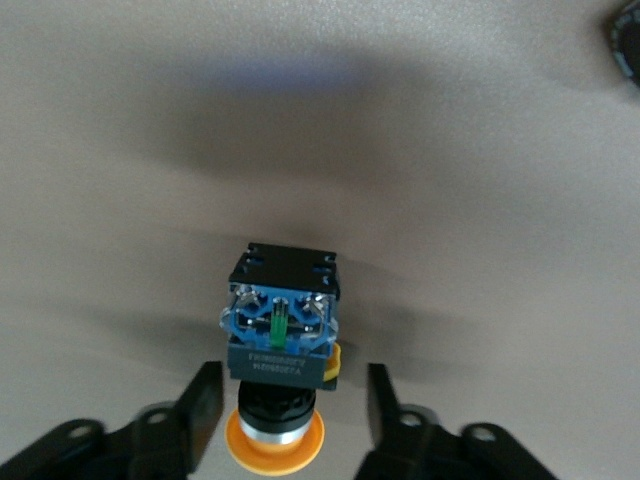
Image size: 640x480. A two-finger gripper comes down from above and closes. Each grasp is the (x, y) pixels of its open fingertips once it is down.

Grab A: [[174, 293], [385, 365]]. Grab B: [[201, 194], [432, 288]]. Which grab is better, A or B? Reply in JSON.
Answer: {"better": "A", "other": "slips"}

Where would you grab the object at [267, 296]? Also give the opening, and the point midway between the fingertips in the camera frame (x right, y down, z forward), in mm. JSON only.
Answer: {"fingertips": [[202, 287], [375, 322]], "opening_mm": 64, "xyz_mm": [-12, 23, 141]}

